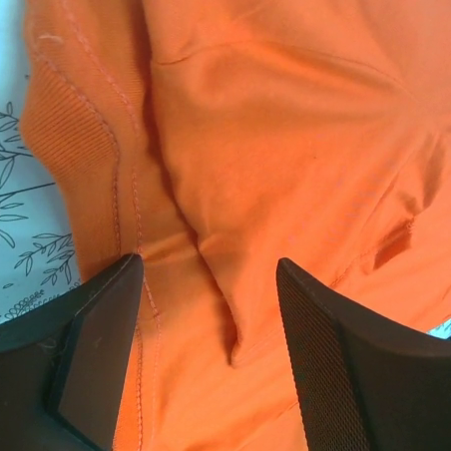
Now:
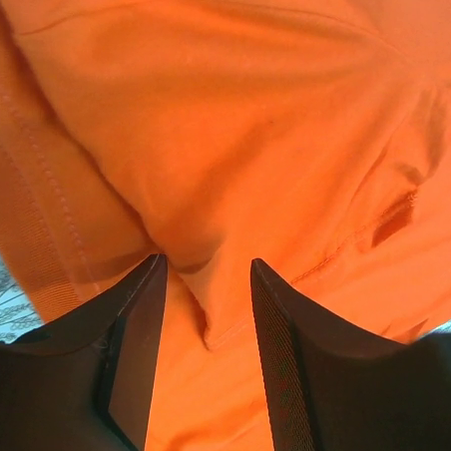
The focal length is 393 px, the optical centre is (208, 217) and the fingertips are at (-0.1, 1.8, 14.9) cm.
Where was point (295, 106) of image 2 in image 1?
[334, 143]
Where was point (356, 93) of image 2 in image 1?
[383, 132]
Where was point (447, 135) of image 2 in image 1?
[444, 171]
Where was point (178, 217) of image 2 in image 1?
[226, 237]
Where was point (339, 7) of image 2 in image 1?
[380, 60]
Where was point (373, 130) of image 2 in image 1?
[388, 166]
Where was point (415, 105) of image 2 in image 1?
[421, 145]
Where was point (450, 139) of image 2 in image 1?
[446, 175]
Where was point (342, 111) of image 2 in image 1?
[368, 149]
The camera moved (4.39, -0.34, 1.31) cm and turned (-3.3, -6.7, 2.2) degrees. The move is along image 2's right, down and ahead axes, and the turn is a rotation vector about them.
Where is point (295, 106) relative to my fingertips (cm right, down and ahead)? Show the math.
In image 1: (334, 143)
Lens distortion: small
Corrected for the turn = (334, 143) rotated by (3.3, 6.7, -2.2) degrees = (385, 109)
Parallax in x = 385 − 295 = 90 px
Pixels from centre = 385 − 208 = 177 px
Depth = (focal length × move right − pixels from centre × move ahead) / parallax = (393 × 4.39 − 177 × 1.31) / 90 = (1725.27 − 231.87) / 90 = 1493.4 / 90 = 16.6 cm
Right of the camera = (x − centre x) × depth / focal length = (295 − 208) × 16.6 / 393 = 3.7 cm
Down from the camera = (y − centre y) × depth / focal length = (106 − 217) × 16.6 / 393 = -4.7 cm
From the fingertips = (right, down, depth) − fingertips = (3.7, -4.7, 16.6) − (-0.1, 1.8, 14.9) = (3.8, -6.5, 1.7) cm
Would the fingertips close on that exact spot? no
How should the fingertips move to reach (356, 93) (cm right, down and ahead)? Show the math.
In image 1: (383, 132)
Lens distortion: small
Corrected for the turn = (383, 132) rotated by (3.3, 6.7, -2.2) degrees = (440, 94)
Parallax in x = 440 − 356 = 84 px
Pixels from centre = 440 − 208 = 232 px
Depth = (focal length × move right − pixels from centre × move ahead) / parallax = (393 × 4.39 − 232 × 1.31) / 84 = (1725.27 − 303.92) / 84 = 1421.35 / 84 = 16.9 cm
Right of the camera = (x − centre x) × depth / focal length = (356 − 208) × 16.9 / 393 = 6.4 cm
Down from the camera = (y − centre y) × depth / focal length = (93 − 217) × 16.9 / 393 = -5.3 cm
From the fingertips = (right, down, depth) − fingertips = (6.4, -5.3, 16.9) − (-0.1, 1.8, 14.9) = (6.5, -7.1, 2.0) cm
Would the fingertips close on that exact spot? no
